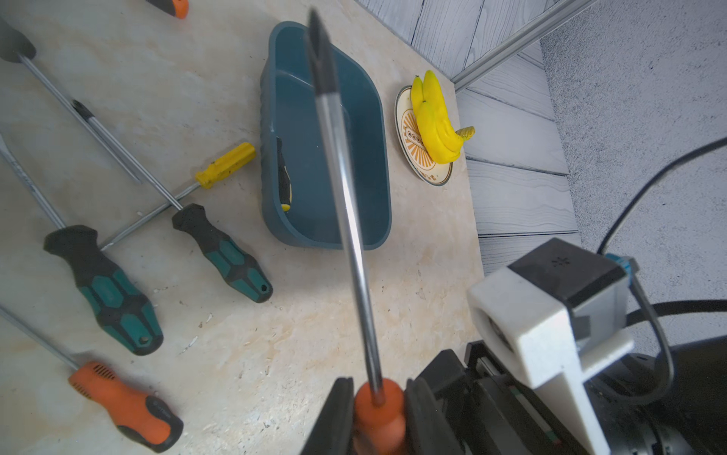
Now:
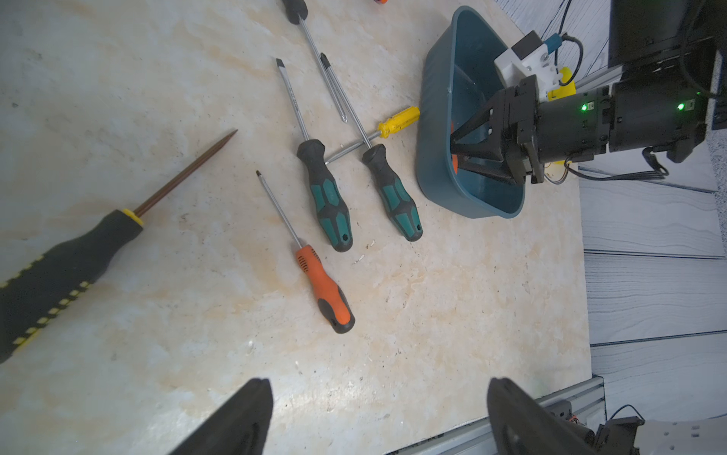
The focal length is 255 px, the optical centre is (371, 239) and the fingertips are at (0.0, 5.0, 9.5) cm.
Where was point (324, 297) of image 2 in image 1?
[123, 422]
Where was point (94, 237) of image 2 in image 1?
out of view
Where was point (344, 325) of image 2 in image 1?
[162, 443]
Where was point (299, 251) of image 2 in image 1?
[73, 375]
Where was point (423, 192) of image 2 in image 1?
[277, 237]
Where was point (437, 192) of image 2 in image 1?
[288, 238]
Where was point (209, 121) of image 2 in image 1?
out of view
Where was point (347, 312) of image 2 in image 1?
[165, 425]
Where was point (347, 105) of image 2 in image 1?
[133, 163]
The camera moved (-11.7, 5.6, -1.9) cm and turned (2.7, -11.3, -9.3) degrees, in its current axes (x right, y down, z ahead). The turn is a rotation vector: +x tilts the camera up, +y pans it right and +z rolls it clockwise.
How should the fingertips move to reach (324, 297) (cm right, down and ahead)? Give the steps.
Same point in image 1: (123, 422)
Lens distortion: small
Without the rotation = (123, 422) rotated by (-2.7, 11.3, 9.3) degrees = (179, 376)
Disparity in x = 179 − 324 = -145 px
Pixels from centre = 179 − 371 = -192 px
Depth = (focal length × move right − pixels from centre × move ahead) / disparity = (255 × (-11.7) − (-192) × (-1.9)) / (-145) = (-2983.5 − 364.8) / (-145) = -3348.3 / (-145) = 23.1 cm
Right of the camera ≈ -4.2 cm
Down from the camera ≈ 4.8 cm
Offset = (right, down, depth) − fingertips = (-4.2, 4.8, 23.1) − (0.0, 5.0, 9.5) = (-4.2, -0.2, 13.6) cm
Would the fingertips close on that exact spot? no
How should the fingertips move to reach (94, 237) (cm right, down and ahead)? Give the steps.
Same point in image 1: out of view, so can't triangulate
Depth ≈ 15.3 cm
Right of the camera = (x − centre x) × depth / focal length = (94 − 371) × 15.3 / 255 = -16.6 cm
Down from the camera = (y − centre y) × depth / focal length = (237 − 239) × 15.3 / 255 = -0.1 cm
Offset = (right, down, depth) − fingertips = (-16.6, -0.1, 15.3) − (0.0, 5.0, 9.5) = (-16.6, -5.1, 5.8) cm
Would the fingertips close on that exact spot? no
